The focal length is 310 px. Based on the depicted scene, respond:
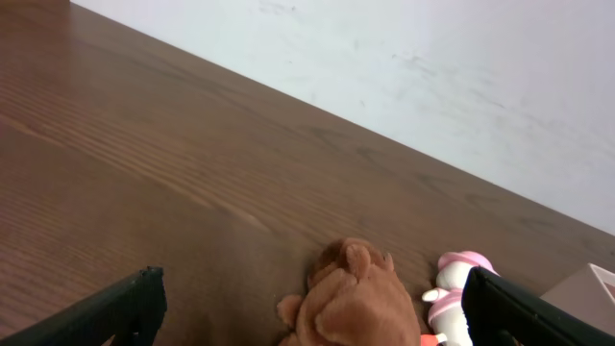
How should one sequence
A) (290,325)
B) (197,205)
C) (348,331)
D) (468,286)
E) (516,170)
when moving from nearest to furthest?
(468,286) → (348,331) → (290,325) → (197,205) → (516,170)

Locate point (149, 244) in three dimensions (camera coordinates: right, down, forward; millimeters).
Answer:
(-133, 59, 256)

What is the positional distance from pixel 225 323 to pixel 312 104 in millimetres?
451

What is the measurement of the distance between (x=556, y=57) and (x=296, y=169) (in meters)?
0.452

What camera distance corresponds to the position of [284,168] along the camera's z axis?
0.410m

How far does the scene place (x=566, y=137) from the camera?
55.1 centimetres

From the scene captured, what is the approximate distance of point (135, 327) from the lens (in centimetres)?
8.6

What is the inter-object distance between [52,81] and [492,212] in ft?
2.177

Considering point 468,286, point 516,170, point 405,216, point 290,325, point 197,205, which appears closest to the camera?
point 468,286

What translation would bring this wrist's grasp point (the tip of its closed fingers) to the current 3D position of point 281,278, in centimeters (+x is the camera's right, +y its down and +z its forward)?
(-2.5, 5.9, 18.2)

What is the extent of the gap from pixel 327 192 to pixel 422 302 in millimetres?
165

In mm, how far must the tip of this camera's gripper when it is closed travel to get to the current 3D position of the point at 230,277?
185

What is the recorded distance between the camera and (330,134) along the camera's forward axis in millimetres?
534

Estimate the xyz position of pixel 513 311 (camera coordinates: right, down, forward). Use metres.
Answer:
(0.045, 0.031, 0.069)

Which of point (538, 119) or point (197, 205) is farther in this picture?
point (538, 119)

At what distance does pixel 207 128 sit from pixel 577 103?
0.598 meters

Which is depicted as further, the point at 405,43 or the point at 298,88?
the point at 298,88

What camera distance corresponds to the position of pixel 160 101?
42.9 cm

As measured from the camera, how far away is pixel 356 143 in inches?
21.27

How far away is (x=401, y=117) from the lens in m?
0.585

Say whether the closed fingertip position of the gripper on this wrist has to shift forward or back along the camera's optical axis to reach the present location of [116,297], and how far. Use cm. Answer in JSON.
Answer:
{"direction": "back", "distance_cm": 1.9}

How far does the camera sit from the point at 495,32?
48.6 centimetres

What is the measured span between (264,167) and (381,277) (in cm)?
22.9

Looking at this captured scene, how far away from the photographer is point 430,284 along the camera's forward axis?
1.112ft

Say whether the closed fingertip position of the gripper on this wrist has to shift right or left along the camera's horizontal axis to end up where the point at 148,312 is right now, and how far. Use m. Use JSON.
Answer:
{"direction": "left", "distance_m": 0.046}

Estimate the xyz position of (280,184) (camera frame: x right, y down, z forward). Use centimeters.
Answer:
(-3.6, 1.3, 38.1)

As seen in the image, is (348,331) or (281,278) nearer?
(348,331)
